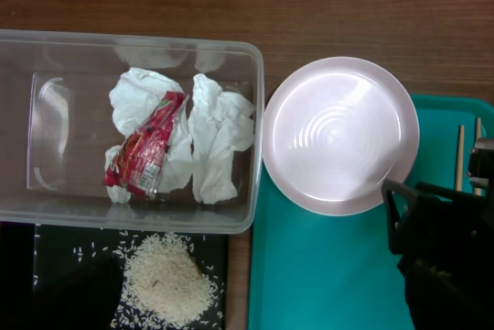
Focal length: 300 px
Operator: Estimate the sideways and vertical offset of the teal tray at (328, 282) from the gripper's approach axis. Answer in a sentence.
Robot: Aligning the claw with the teal tray at (328, 282) in the gripper's frame takes 8.2 centimeters right and 22.9 centimeters down.
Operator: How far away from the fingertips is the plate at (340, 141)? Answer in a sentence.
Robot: The Euclidean distance from the gripper fingertips to the plate at (340, 141) is 30.0 centimeters.
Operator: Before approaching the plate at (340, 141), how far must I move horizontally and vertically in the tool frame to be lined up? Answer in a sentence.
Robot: The sideways and vertical offset from the gripper's axis to the plate at (340, 141) is 9.4 centimeters right and 6.4 centimeters down.
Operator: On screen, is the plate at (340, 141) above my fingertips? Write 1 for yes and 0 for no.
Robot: 1.
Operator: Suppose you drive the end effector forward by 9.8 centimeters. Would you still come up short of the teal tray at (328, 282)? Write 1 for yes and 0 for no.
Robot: 1
